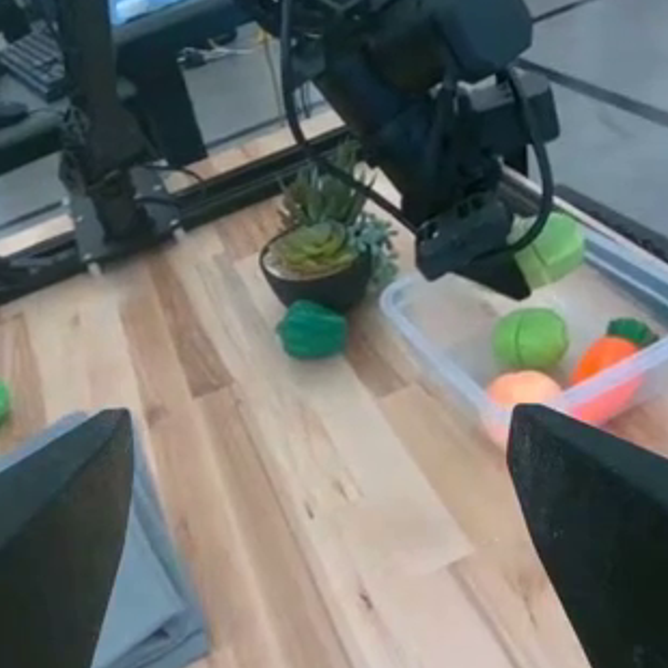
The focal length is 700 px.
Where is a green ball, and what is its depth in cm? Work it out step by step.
Pixel: (529, 337)
Endpoints: (492, 338), (567, 338)
Size in pixels = 567 - 492 = 75 px
Real size ~ 5.2 cm
Distance = focal length * real size / size in pixels = 700 * 5.2 / 75 = 48.5 cm
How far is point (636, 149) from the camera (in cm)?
231.4
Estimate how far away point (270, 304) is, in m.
0.679
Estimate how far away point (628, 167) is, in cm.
224.7
